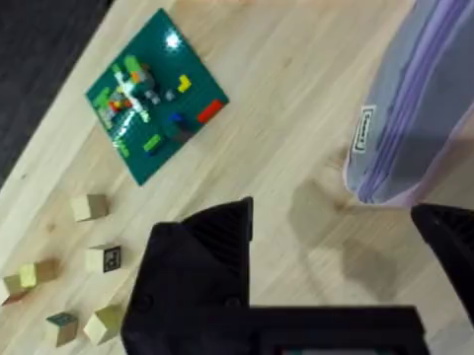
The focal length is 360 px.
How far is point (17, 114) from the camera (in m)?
1.881
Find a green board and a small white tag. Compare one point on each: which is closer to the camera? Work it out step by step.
Green board: pixel (150, 126), depth ≈ 44.9 cm
Small white tag: pixel (367, 108), depth ≈ 30.1 cm
Depths: 30.1 < 44.9
Closer: small white tag
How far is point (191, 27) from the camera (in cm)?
43.5
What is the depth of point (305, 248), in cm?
37.4
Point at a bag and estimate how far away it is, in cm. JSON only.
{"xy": [439, 60], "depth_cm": 24.3}
